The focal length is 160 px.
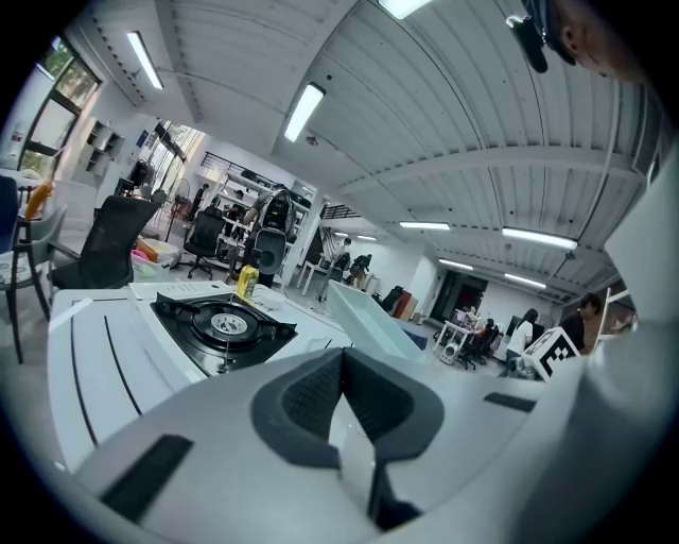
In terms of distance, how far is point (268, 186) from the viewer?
293.7 cm

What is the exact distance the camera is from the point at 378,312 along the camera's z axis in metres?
0.366

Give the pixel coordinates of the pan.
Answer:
(366, 318)

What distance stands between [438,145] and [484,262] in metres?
4.154

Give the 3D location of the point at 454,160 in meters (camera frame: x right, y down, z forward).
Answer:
(1.420, -1.366, 1.508)

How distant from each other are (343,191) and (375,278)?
2817 mm

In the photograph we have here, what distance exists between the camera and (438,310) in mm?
5139

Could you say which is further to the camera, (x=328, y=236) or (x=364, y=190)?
(x=328, y=236)

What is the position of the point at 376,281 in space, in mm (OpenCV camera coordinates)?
(1150, 338, 5070)

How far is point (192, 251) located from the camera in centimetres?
190.3

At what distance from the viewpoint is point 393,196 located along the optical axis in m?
3.055

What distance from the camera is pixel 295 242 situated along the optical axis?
11.639 feet

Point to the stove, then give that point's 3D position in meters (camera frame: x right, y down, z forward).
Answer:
(224, 324), at (-0.218, 0.102, 0.254)

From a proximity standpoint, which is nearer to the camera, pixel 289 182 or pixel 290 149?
pixel 290 149

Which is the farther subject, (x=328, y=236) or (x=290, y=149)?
(x=328, y=236)

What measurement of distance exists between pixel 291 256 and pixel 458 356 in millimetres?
4586

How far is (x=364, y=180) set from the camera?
301.4cm

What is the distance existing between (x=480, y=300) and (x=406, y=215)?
3878 millimetres

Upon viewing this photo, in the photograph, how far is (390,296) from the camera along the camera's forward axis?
4.390m
